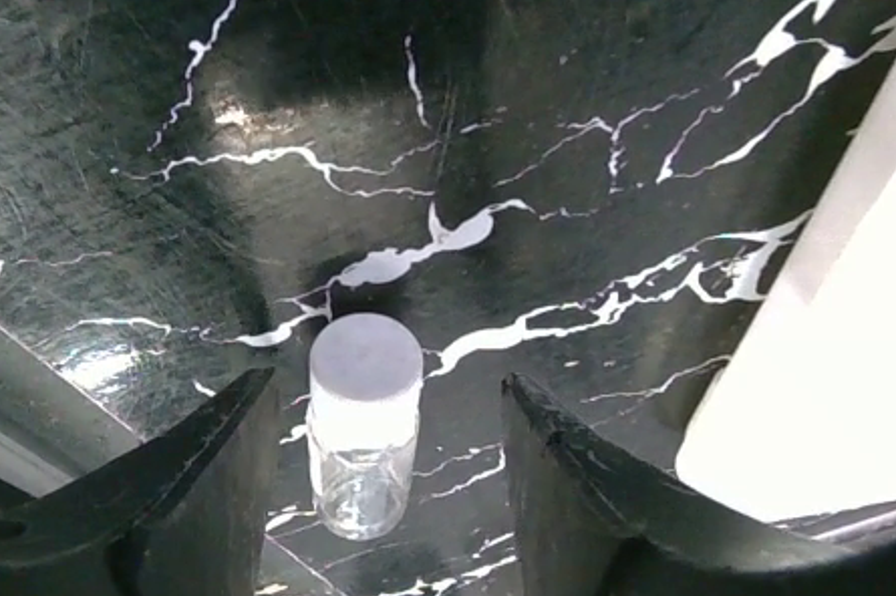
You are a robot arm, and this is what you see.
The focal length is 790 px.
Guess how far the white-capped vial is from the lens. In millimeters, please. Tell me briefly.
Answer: About 138 mm from the camera.
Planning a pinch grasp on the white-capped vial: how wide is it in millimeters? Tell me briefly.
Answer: Around 20 mm across.
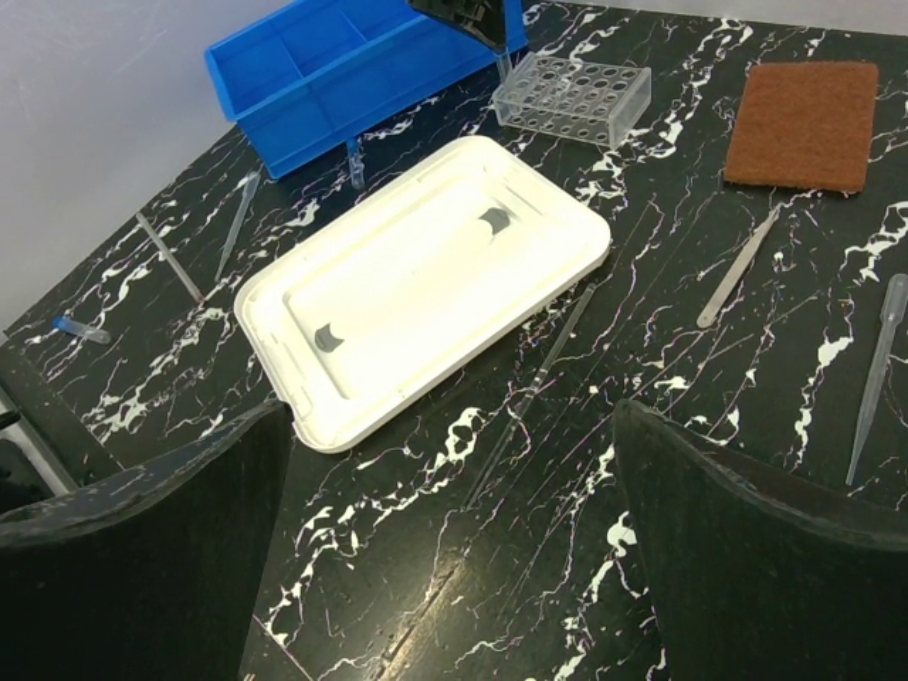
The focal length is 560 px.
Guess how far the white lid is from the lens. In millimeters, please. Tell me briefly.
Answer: About 483 mm from the camera.
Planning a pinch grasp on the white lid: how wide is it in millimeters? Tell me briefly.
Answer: Around 293 mm across.
